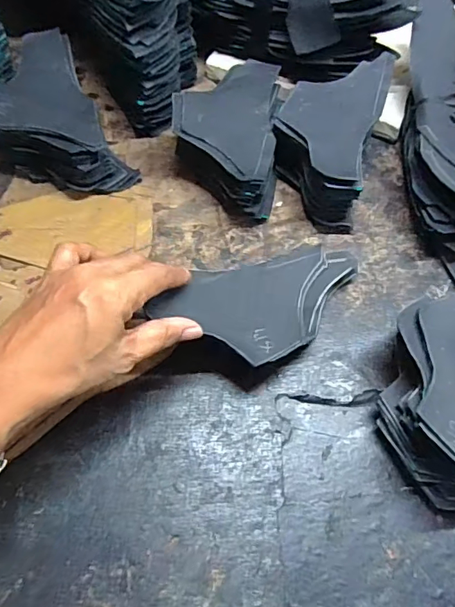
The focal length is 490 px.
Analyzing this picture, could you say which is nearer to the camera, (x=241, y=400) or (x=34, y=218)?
(x=241, y=400)

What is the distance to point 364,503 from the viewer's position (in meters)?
0.334

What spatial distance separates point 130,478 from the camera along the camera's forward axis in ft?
1.122

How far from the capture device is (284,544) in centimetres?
32.1

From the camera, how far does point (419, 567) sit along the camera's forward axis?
1.031 ft

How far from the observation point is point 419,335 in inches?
13.17

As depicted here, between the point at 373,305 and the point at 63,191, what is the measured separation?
0.304 meters

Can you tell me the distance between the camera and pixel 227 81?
0.460 m

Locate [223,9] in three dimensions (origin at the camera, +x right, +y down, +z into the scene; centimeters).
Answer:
(-0.3, -29.5, 48.9)

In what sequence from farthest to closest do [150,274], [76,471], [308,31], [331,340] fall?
[308,31], [331,340], [76,471], [150,274]

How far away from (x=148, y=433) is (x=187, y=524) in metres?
0.069

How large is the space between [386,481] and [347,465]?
1.15 inches

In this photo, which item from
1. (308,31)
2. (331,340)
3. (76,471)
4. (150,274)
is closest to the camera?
(150,274)

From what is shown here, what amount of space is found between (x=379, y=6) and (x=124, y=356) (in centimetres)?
38.1

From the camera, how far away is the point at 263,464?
34.6cm

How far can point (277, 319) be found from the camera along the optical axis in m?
0.366

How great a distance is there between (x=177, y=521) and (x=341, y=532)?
11.1 centimetres

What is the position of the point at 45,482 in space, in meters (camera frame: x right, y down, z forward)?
(-0.123, 0.121, 0.339)

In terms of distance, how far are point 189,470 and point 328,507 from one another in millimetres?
99

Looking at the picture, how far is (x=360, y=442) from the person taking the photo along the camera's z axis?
1.165ft

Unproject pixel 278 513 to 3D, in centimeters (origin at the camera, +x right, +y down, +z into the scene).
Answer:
(3.5, 14.3, 33.0)

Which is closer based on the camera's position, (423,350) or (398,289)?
(423,350)

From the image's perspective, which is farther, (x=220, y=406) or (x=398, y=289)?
(x=398, y=289)
